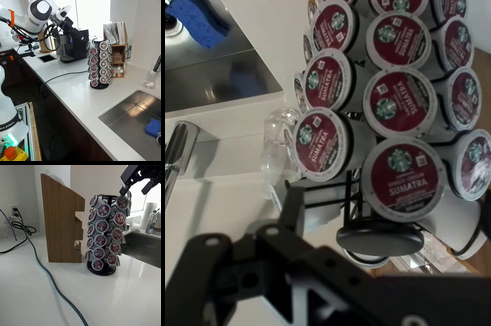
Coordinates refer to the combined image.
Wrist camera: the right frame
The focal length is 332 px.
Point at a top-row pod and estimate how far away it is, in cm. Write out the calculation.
Location: (404, 178)
Edges: (363, 167), (443, 191)
Apparent span = √((443 − 363)² + (191 − 167)²) = 84 px
Physical span ≈ 4.9 cm
Distance = focal length × physical span ÷ apparent span = 332 × 4.9 ÷ 84 = 19.4 cm
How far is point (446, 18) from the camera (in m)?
0.304
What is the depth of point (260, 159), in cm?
66.3
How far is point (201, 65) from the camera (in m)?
0.845
